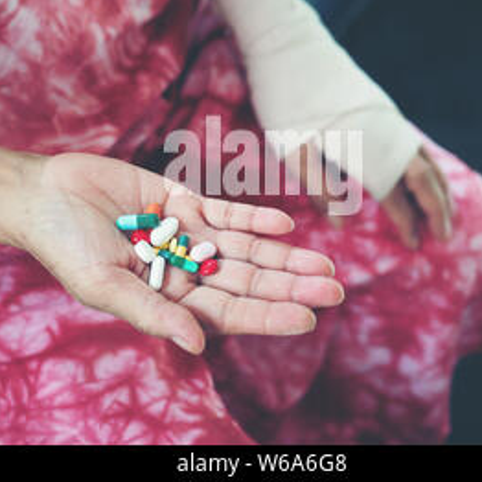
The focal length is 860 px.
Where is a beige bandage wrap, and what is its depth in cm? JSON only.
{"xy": [311, 78], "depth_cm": 50.1}
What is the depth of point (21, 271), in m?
0.41
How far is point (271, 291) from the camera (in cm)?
40.2
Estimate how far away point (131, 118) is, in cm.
44.7
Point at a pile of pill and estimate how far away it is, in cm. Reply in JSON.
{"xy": [166, 245], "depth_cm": 41.3}
